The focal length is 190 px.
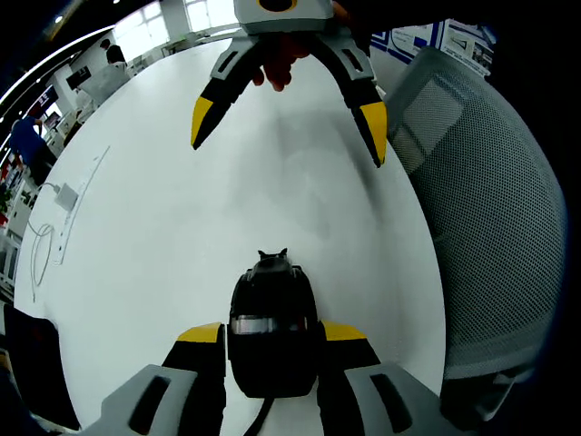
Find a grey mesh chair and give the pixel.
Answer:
(490, 226)

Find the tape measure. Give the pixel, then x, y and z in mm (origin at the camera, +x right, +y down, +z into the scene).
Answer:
(272, 331), at (-3, 42, 72)

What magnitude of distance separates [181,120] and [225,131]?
0.126m

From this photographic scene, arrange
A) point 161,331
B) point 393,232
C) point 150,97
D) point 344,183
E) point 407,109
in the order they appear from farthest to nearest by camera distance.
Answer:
1. point 150,97
2. point 407,109
3. point 344,183
4. point 393,232
5. point 161,331

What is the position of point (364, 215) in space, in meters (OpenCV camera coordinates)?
(0.092, -0.015, 0.194)

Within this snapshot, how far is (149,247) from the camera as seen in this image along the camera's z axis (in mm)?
186

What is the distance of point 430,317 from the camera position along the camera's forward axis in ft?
0.465

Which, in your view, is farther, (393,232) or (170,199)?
(170,199)

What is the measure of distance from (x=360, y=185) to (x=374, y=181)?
0.023 meters

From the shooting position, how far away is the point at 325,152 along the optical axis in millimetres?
236

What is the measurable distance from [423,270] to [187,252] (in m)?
0.252

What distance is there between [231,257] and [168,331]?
10.1cm

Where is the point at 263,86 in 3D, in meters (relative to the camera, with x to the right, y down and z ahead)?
(-0.033, -0.312, 0.338)

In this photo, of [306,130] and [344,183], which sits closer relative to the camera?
[344,183]

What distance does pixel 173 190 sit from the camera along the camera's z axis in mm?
218

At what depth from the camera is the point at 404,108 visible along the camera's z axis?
236mm

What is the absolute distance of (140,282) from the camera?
168 mm

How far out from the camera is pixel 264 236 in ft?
0.613

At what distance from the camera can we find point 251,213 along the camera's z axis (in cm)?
19.8
